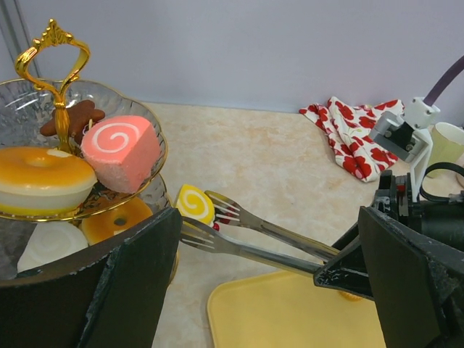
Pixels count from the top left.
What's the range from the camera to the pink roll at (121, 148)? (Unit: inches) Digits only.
9.3
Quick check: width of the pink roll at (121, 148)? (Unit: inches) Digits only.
2.3
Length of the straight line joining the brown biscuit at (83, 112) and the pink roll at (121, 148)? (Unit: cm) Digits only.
6.7
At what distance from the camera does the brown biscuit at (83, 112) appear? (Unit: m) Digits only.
0.267
